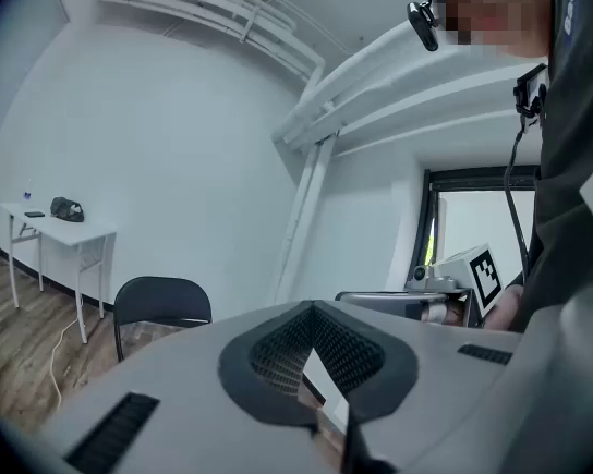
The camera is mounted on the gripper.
[request] How far into the scene is the spot at (x=438, y=94), counting from the camera (metres)? Leave out the unit.
[reply] 0.53
[request] Camera distance of the spot at (x=297, y=128) (metres)? Leave out the unit.
[reply] 1.29
[request] Which is farther from the spot the photo was taken from, the spot at (x=258, y=148) or the spot at (x=423, y=95)?
[reply] spot at (x=258, y=148)
[request] What depth does the camera see the spot at (x=221, y=310) at (metres)? Leave out the unit.
[reply] 1.55
